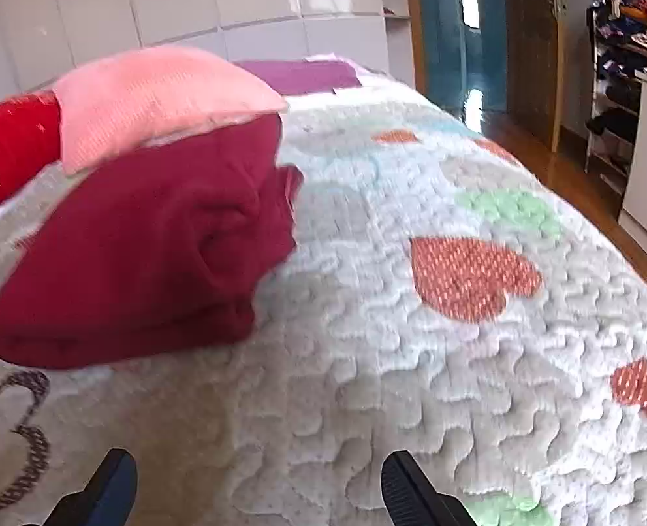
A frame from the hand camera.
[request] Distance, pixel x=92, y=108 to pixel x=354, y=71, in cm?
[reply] 64.5 centimeters
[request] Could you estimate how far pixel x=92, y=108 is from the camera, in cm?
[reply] 56.9 centimeters
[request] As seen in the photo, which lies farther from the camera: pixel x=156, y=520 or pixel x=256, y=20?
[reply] pixel x=256, y=20
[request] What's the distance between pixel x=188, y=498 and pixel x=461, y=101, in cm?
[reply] 337.5 centimeters
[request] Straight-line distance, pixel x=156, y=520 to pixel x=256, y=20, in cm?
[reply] 221.9 centimeters
